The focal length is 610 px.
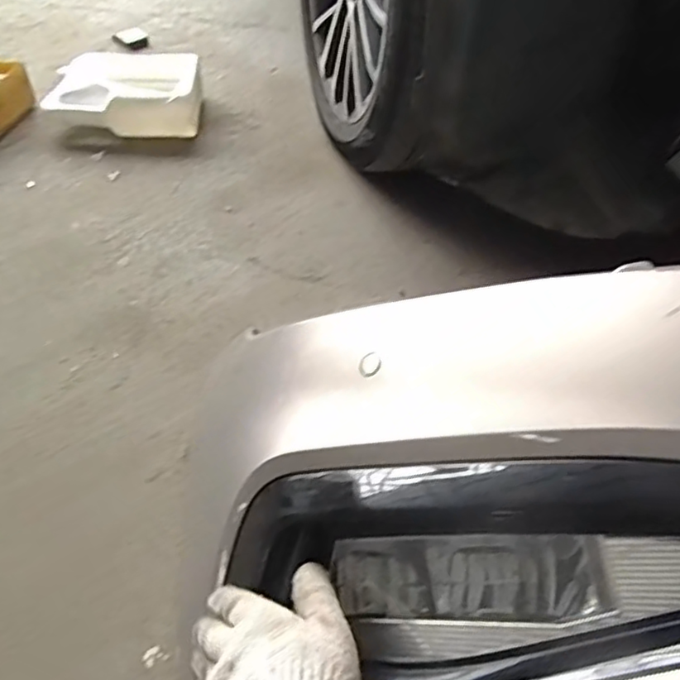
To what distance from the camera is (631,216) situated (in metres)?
0.943

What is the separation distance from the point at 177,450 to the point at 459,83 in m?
0.637

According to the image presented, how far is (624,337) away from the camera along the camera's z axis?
1.135 ft

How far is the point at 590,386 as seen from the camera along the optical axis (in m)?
0.346

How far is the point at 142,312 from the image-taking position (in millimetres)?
967

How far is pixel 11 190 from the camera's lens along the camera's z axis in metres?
1.162

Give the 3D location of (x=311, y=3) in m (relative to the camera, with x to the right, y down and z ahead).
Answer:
(-0.061, -0.723, 1.318)

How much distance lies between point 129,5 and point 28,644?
1.731m

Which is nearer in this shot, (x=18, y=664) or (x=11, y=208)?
(x=18, y=664)

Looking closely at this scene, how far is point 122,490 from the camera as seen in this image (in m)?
0.773

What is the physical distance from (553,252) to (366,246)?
1.021 ft

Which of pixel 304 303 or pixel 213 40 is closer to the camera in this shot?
pixel 304 303

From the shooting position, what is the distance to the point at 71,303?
3.207 ft

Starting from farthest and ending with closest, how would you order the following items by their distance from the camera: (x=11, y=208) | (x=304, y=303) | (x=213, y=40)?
(x=213, y=40)
(x=11, y=208)
(x=304, y=303)

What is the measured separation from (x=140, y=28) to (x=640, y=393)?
170.1cm

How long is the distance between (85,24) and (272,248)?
1066mm

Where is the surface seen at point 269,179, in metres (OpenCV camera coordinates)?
(-0.141, -0.319, 1.222)

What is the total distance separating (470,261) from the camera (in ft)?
3.378

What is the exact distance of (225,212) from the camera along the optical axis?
113.4 cm

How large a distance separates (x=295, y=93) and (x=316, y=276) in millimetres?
645

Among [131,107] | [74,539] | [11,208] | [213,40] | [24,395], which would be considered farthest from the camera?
[213,40]

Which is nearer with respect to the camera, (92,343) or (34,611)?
(34,611)

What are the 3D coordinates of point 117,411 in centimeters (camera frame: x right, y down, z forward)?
(-30.7, 9.8, 84.4)
